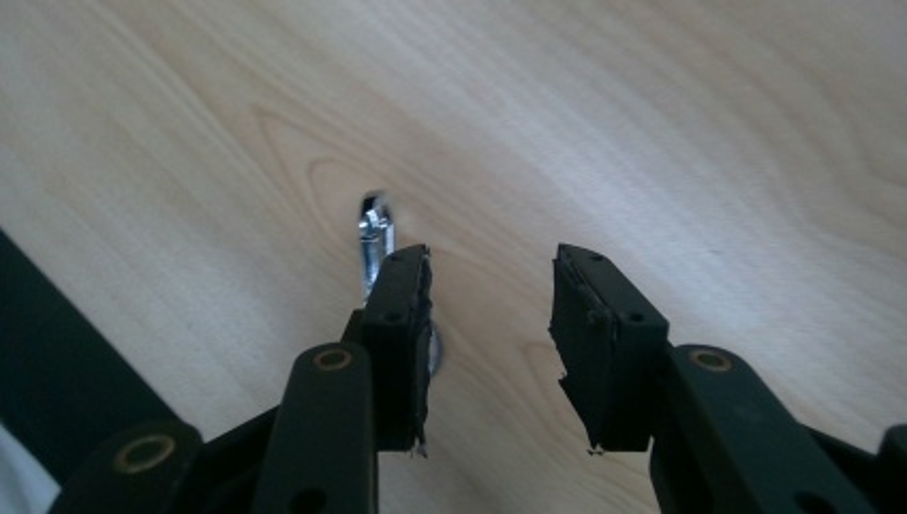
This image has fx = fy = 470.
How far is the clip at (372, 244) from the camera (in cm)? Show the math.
Actual span ≈ 1.2 cm
Edges: (360, 244), (394, 244)
Span in the image = 394 - 360 = 34 px
Distance = focal length × actual span / span in the image = 470 × 1.2 / 34 = 16.6 cm
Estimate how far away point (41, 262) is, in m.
0.18
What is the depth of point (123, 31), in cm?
17.9
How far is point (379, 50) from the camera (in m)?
0.17
